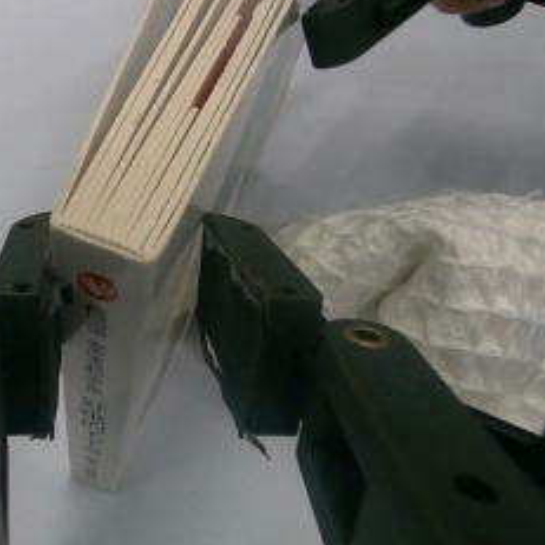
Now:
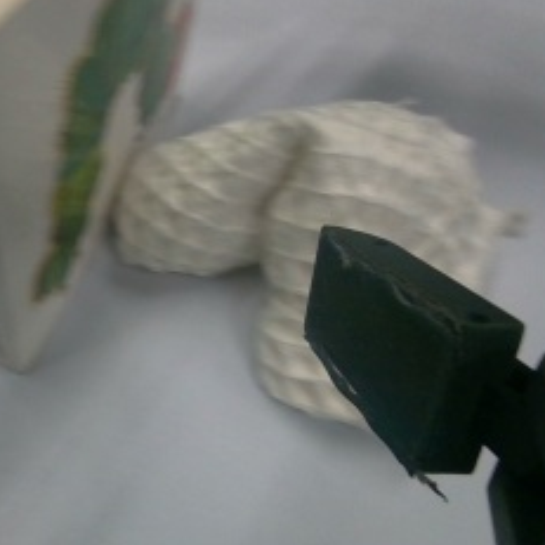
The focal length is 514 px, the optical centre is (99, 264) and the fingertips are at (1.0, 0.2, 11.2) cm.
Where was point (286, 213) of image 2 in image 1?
[406, 324]
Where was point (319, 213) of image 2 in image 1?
[450, 329]
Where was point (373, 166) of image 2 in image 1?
[510, 276]
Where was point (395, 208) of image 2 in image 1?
[533, 320]
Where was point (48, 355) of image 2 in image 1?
[132, 475]
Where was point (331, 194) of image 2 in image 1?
[463, 310]
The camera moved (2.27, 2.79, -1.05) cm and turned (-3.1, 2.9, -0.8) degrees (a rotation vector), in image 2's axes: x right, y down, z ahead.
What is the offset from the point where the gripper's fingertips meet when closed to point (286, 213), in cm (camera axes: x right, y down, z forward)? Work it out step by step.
Same point in image 1: (406, 324)
Lens distortion: small
Corrected for the turn = (406, 324) rotated by (3.1, -2.9, 0.8) degrees = (370, 299)
Disparity in y = 299 − 213 = 86 px
Pixels from centre = 299 − 264 = 35 px
Depth = (focal length × move down − pixels from centre × move ahead) ÷ disparity = (514 × 2.79 − 35 × (-1.05)) ÷ 86 = (1434.06 − (-36.75)) ÷ 86 = 1470.81 ÷ 86 = 17.1 cm
Right of the camera = (x − centre x) × depth ÷ focal length = (286 − 99) × 17.1 ÷ 514 = 6.2 cm
Down from the camera = (y − centre y) × depth ÷ focal length = (213 − 264) × 17.1 ÷ 514 = -1.7 cm
Offset = (right, down, depth) − fingertips = (6.2, -1.7, 17.1) − (1.0, 0.2, 11.2) = (5.2, -1.9, 5.9) cm
Between the fingers? no
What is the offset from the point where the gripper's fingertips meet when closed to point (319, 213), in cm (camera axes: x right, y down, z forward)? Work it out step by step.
Same point in image 1: (450, 329)
Lens distortion: small
Corrected for the turn = (450, 329) rotated by (3.1, -2.9, 0.8) degrees = (411, 304)
Disparity in x = 411 − 319 = 92 px
Pixels from centre = 411 − 99 = 312 px
Depth = (focal length × move right − pixels from centre × move ahead) ÷ disparity = (514 × 2.27 − 312 × (-1.05)) ÷ 92 = (1166.78 − (-327.6)) ÷ 92 = 1494.38 ÷ 92 = 16.2 cm
Right of the camera = (x − centre x) × depth ÷ focal length = (319 − 99) × 16.2 ÷ 514 = 6.9 cm
Down from the camera = (y − centre y) × depth ÷ focal length = (213 − 264) × 16.2 ÷ 514 = -1.6 cm
Offset = (right, down, depth) − fingertips = (6.9, -1.6, 16.2) − (1.0, 0.2, 11.2) = (5.9, -1.8, 5.0) cm
Between the fingers? no
